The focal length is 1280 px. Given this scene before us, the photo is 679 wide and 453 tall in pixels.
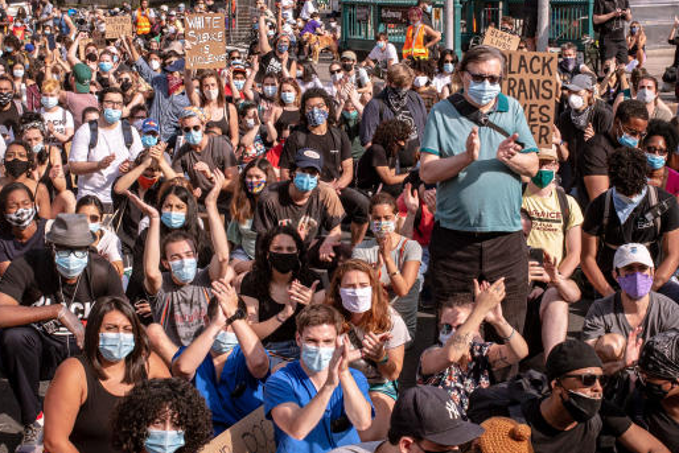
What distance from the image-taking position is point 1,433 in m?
7.93

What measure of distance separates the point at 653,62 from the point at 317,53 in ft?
27.9

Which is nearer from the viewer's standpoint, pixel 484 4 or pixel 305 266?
pixel 305 266

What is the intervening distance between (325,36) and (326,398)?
2749 centimetres

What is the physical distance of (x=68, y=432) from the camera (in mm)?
5676

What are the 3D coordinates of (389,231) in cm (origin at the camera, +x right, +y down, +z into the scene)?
(32, 3, 821)

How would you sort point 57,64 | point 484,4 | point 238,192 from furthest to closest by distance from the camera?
point 484,4, point 57,64, point 238,192

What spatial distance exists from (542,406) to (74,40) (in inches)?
661

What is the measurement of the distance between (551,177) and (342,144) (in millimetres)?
3260

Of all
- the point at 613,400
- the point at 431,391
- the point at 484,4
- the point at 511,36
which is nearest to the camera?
the point at 431,391

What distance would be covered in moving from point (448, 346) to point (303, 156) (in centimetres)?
297

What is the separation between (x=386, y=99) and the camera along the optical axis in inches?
496

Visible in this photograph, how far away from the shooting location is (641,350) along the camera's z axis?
6.08m

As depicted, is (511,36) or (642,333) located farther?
(511,36)

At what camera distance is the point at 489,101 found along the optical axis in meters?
7.20

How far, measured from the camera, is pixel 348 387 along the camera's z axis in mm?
5469

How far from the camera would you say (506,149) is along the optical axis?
6.78 m

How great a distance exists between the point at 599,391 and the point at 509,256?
2031 mm

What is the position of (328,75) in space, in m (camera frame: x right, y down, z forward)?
(-0.24, -3.30, 28.21)

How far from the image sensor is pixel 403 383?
26.9 feet

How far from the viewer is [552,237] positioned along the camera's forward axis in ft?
28.0

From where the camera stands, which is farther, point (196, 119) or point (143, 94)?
point (143, 94)

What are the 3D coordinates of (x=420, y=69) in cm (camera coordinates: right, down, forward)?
(95, -184, 1501)
